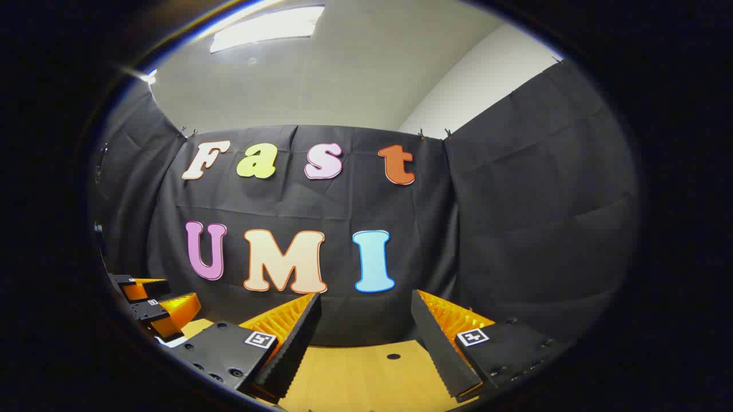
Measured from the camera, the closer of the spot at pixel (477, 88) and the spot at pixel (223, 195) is the spot at pixel (223, 195).
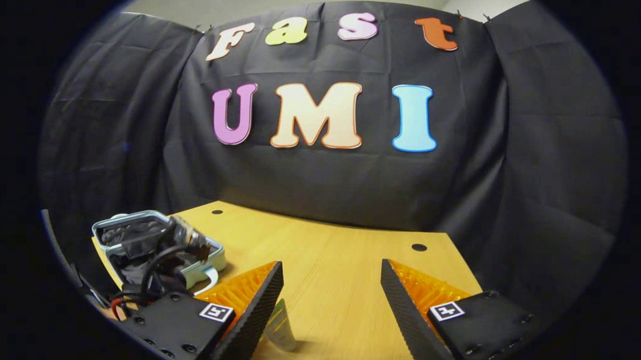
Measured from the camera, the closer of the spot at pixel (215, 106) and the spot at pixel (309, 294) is the spot at pixel (309, 294).
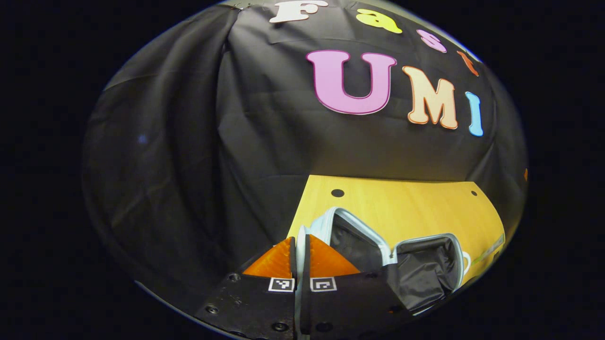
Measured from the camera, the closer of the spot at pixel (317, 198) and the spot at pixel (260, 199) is the spot at pixel (317, 198).
